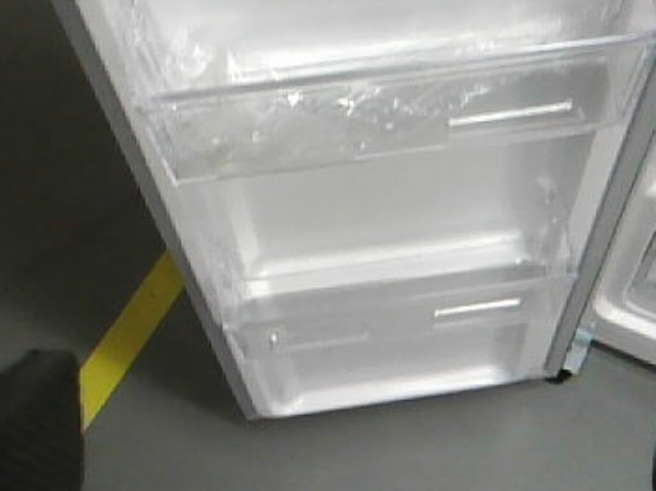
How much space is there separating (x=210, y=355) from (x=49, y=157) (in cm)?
42.4

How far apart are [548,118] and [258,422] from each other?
2.413ft

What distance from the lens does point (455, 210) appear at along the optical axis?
77.5cm

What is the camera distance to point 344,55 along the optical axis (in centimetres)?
58.3

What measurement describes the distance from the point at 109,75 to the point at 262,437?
2.406 ft

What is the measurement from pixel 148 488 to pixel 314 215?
547 mm

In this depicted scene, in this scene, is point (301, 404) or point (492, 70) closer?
point (492, 70)

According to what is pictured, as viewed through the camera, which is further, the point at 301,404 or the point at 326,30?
the point at 301,404

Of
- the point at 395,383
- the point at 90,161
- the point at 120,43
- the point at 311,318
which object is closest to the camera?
the point at 120,43

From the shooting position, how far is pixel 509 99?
0.52 metres

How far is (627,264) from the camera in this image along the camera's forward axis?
1017 mm

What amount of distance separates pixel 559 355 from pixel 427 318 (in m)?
0.33

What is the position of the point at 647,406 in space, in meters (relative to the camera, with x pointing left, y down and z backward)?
(-0.399, 0.200, -1.149)

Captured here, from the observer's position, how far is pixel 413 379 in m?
1.05

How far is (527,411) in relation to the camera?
3.790ft

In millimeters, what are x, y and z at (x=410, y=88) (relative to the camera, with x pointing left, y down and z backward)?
(-47, -87, -513)

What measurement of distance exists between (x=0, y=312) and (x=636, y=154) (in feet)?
2.95

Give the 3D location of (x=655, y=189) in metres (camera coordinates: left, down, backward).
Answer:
(-0.320, -0.054, -0.885)

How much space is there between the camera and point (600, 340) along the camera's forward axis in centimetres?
115.3

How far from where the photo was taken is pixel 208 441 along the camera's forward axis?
117.7 cm

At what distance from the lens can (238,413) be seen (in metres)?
1.19

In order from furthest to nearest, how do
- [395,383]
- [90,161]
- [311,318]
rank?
[90,161] > [395,383] > [311,318]

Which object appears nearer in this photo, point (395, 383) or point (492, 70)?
point (492, 70)
